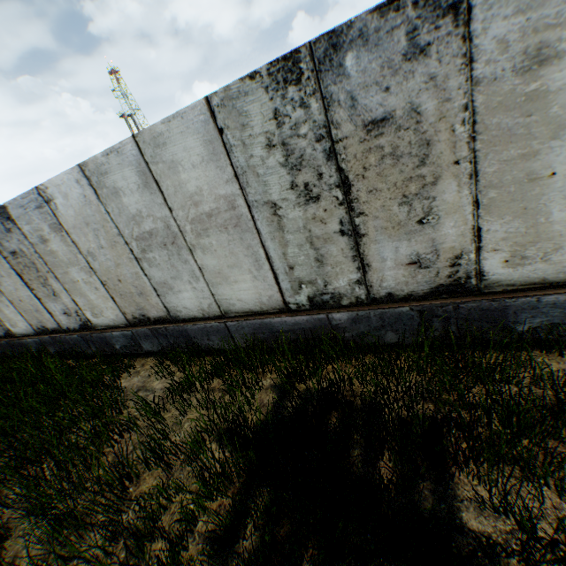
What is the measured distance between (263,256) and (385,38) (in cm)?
260

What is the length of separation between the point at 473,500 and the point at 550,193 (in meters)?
2.81

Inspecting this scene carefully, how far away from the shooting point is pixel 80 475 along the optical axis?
11.5ft

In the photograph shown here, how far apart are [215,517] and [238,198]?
347 centimetres

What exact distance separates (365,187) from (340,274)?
3.76 ft

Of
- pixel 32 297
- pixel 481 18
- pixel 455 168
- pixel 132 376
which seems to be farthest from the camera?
pixel 32 297

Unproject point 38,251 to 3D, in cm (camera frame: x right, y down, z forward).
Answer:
(-486, -62, 563)

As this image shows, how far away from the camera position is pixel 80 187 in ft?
14.5

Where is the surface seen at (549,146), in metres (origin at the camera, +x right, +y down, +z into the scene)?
(2.31, -1.19, 2.46)

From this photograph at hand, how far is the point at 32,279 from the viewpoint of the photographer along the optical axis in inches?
245

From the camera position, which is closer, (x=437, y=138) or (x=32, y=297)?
(x=437, y=138)

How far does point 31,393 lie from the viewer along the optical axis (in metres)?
6.00

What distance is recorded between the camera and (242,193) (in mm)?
3598

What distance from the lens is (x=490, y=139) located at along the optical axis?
8.40ft

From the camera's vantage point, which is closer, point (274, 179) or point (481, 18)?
point (481, 18)

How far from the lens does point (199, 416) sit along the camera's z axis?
4.23m

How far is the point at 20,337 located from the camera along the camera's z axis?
26.1ft

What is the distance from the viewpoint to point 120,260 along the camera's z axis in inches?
196

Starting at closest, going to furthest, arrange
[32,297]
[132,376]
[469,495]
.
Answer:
1. [469,495]
2. [132,376]
3. [32,297]

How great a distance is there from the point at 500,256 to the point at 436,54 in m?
2.03

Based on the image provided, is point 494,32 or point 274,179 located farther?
point 274,179

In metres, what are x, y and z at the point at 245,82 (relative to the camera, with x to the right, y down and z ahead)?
(-0.39, -2.09, 2.96)

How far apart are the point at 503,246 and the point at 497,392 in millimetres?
1498
